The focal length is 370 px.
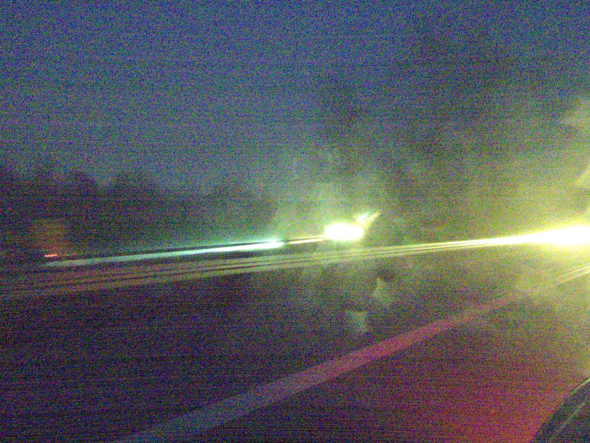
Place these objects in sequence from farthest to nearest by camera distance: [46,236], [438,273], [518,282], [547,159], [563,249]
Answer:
[547,159] → [46,236] → [563,249] → [438,273] → [518,282]

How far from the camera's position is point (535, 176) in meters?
48.0

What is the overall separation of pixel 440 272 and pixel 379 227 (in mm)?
30384

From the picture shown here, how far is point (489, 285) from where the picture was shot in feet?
27.5

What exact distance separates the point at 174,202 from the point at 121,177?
10654 mm

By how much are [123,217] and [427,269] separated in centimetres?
5050

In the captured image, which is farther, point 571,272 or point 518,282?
point 571,272

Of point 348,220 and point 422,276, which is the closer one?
point 422,276

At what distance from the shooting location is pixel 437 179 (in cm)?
4608

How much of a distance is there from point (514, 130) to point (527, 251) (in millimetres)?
41862

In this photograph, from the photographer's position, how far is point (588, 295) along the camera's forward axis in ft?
24.3

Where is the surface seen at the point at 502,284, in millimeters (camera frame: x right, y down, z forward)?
(4661, 1369, 8462)

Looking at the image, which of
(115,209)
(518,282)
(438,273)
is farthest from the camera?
(115,209)

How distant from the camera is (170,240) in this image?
2329 inches

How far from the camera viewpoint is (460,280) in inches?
350

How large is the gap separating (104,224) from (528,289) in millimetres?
56049

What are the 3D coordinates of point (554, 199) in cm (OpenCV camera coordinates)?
(3045, -245, 4423)

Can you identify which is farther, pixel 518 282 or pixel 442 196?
pixel 442 196

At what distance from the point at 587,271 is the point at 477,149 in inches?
2163

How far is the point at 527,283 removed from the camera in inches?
343

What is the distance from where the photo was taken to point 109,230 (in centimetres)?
5344

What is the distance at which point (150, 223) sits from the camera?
59717 millimetres

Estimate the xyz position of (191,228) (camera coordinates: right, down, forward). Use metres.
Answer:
(-17.83, 1.14, 62.25)
